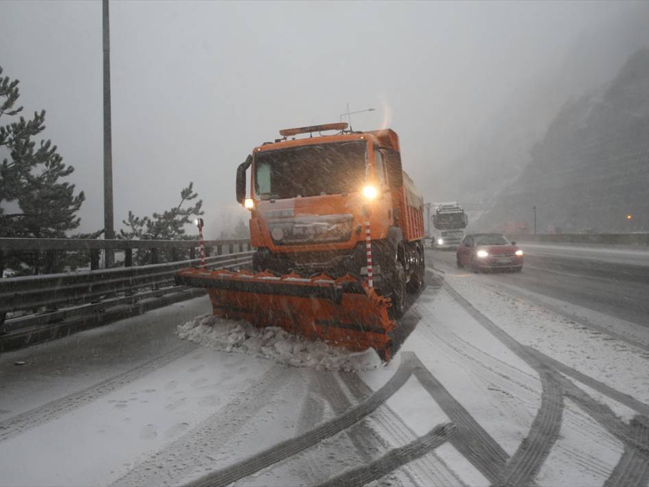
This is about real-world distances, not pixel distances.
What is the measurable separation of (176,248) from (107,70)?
4734 millimetres

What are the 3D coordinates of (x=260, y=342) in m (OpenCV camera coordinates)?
(-0.84, 1.30, 5.66)

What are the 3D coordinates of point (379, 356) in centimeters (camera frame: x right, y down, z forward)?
(65, 132, 500)

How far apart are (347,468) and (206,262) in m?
10.4

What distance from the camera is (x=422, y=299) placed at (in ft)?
33.2

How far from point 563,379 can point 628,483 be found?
1.95 metres

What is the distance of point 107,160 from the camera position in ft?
34.8

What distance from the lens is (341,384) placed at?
4.48 meters

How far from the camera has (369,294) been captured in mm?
4526

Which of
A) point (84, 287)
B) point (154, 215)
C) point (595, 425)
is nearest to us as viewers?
point (595, 425)

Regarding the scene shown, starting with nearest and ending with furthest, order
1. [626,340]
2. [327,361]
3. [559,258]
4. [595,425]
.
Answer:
[595,425], [327,361], [626,340], [559,258]

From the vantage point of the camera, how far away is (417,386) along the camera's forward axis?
4.40m

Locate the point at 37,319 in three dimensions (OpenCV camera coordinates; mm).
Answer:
(-4292, 1130, 6512)

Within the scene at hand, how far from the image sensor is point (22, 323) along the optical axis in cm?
626

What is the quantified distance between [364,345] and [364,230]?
1.72m

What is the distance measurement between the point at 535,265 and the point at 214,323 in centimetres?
1628

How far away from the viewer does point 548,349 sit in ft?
18.5

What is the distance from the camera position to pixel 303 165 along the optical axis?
6.95m

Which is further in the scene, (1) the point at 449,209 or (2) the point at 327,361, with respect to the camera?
(1) the point at 449,209

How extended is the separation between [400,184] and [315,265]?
1.99 metres

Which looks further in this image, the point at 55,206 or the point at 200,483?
the point at 55,206

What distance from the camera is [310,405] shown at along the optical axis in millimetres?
3929

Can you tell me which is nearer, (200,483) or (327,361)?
(200,483)
